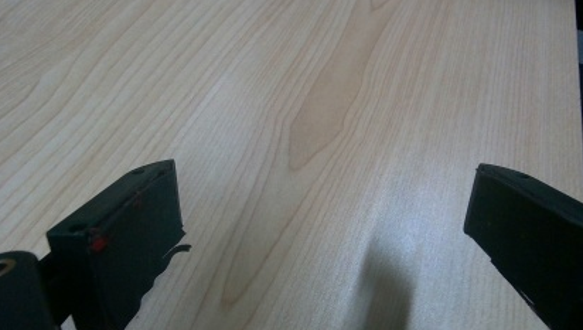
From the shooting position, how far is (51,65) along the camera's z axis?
15.4 cm

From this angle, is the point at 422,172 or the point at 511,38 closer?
the point at 422,172

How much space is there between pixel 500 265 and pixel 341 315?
5.3 centimetres

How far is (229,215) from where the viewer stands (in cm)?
12.2

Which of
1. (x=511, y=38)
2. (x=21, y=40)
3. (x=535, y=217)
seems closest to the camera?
(x=535, y=217)

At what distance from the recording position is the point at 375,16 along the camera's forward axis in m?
0.192

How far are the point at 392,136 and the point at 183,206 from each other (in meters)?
0.099

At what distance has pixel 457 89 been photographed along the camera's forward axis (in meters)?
0.165

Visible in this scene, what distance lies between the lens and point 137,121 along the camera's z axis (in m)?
0.141

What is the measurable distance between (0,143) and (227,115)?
0.095 meters

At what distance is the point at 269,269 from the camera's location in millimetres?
113

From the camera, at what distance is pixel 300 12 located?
0.618 feet

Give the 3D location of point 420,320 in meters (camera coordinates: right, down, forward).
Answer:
(0.046, 0.055, 0.108)

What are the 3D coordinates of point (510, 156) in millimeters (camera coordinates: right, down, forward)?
(105, -4, 145)

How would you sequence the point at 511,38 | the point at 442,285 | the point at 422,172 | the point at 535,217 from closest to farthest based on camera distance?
the point at 535,217
the point at 442,285
the point at 422,172
the point at 511,38

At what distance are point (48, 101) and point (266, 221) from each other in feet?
0.386

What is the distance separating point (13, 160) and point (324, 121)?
0.440 feet

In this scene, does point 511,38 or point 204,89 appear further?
point 511,38

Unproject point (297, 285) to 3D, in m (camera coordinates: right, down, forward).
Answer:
(0.002, 0.043, 0.111)

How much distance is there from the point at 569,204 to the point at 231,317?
99 millimetres

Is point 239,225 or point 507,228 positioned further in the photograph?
point 239,225

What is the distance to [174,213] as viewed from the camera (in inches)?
3.12

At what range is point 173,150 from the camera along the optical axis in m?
0.135
